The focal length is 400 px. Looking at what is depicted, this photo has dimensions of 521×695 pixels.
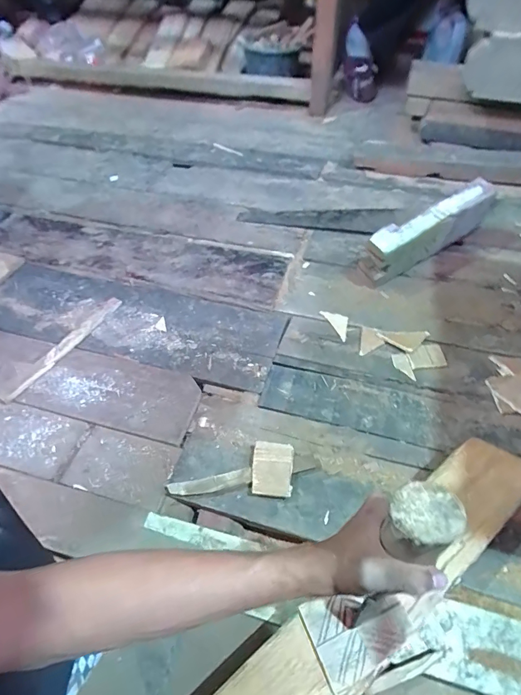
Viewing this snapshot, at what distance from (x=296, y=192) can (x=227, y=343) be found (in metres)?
0.544

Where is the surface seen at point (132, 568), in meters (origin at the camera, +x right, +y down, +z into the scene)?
(-0.104, 0.179, 0.325)

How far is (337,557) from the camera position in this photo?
338mm

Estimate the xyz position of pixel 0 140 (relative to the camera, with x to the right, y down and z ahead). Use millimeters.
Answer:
(-909, -722, 1405)

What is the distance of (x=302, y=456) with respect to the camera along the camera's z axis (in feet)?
2.133

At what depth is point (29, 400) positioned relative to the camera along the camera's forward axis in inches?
28.60

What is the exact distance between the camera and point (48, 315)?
85.9cm

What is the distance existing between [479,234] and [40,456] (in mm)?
1090

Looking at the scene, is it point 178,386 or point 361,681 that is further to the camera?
point 178,386

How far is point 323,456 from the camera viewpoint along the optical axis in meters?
0.660

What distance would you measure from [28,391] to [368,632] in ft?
2.163

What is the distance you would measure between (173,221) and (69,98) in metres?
1.335

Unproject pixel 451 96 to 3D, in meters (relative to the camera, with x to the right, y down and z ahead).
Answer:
(0.520, -0.684, 1.097)

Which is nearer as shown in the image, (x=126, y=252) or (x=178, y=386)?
(x=178, y=386)

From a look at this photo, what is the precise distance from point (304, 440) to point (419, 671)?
12.74 inches

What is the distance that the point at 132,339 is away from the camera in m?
0.811

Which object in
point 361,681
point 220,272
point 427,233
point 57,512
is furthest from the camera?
point 220,272

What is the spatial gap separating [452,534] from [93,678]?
18.91 inches

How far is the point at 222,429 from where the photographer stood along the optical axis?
694 mm

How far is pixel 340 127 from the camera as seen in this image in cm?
135.6

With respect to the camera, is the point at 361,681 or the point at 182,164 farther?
the point at 182,164

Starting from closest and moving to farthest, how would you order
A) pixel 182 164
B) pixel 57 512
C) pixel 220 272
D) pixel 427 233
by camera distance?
pixel 57 512
pixel 427 233
pixel 220 272
pixel 182 164

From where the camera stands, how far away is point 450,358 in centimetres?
75.2
